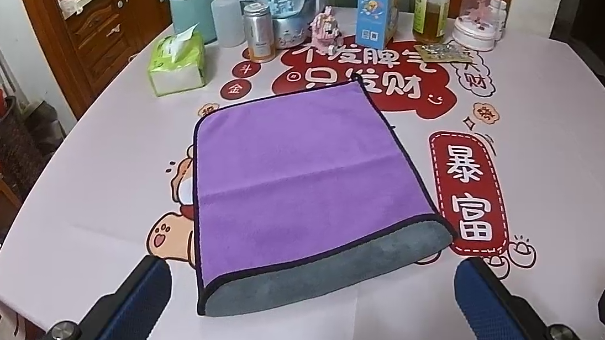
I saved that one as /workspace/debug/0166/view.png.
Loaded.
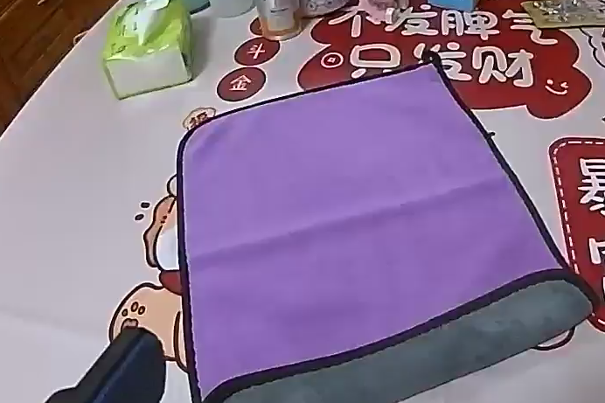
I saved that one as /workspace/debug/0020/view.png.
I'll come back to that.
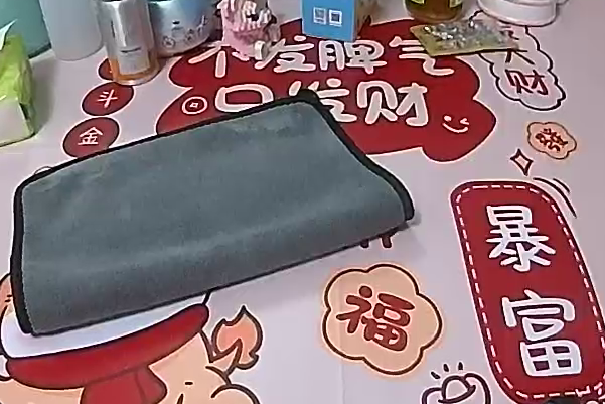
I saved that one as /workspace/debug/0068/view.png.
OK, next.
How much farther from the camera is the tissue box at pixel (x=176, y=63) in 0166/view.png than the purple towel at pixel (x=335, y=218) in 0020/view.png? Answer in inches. 4.7 in
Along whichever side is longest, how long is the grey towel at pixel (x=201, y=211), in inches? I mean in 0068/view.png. Approx. 11.7 in
